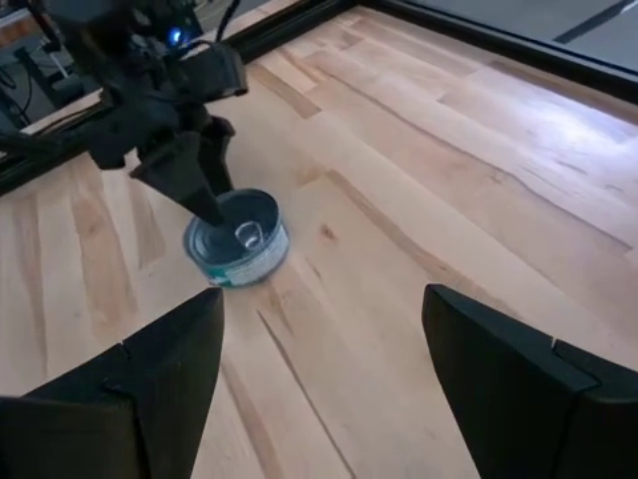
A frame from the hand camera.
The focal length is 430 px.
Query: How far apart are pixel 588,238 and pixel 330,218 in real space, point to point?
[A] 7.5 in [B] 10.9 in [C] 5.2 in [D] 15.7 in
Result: [A] 7.5 in
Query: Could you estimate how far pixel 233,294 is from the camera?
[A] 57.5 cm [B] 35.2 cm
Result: [B] 35.2 cm
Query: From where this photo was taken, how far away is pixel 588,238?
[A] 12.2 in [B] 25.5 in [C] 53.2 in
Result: [A] 12.2 in
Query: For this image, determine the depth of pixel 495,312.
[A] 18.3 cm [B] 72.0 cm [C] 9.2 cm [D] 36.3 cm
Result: [C] 9.2 cm
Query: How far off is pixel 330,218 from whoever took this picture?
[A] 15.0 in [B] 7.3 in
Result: [A] 15.0 in
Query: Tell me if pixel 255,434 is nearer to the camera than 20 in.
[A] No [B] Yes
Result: [B] Yes
